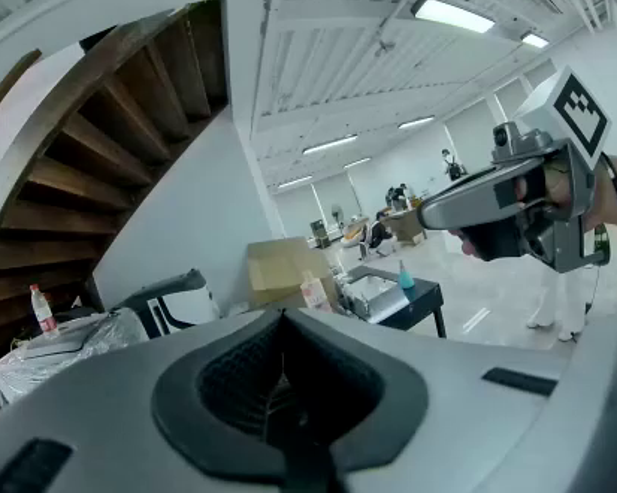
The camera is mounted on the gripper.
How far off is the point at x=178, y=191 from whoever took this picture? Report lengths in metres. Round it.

1.74 metres

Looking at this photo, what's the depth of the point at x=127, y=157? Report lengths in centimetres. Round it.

116 centimetres

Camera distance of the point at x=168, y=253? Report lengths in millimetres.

1751 millimetres

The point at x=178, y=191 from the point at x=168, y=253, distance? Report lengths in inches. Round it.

22 inches

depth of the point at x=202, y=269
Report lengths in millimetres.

1872 millimetres

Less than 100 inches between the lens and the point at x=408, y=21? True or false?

true

